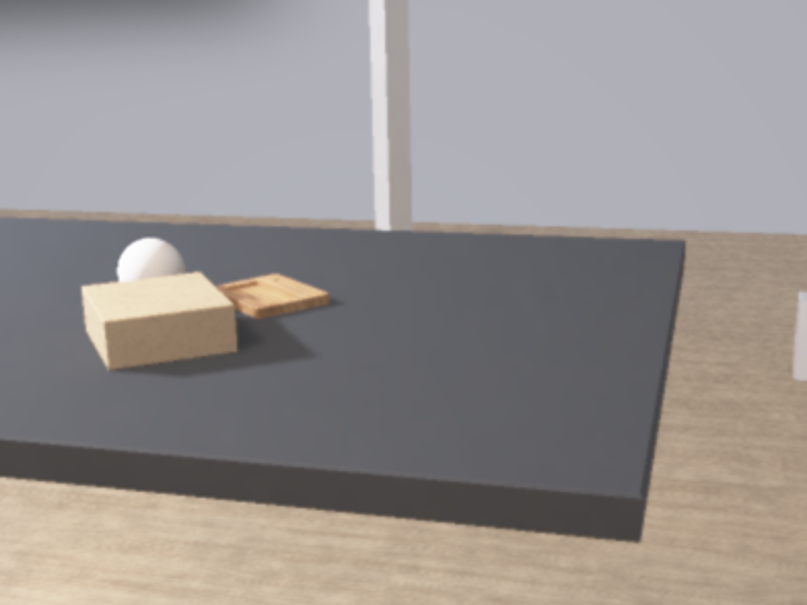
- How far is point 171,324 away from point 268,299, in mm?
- 157 mm
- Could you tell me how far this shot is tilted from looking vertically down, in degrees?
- 74°
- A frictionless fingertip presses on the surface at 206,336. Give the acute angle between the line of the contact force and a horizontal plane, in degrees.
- 0°
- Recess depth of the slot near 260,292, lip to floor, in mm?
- 4 mm
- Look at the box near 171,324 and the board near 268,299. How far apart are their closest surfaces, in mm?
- 30 mm
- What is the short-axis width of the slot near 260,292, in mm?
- 35 mm
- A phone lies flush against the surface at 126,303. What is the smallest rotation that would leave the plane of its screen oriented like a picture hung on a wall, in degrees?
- 90°
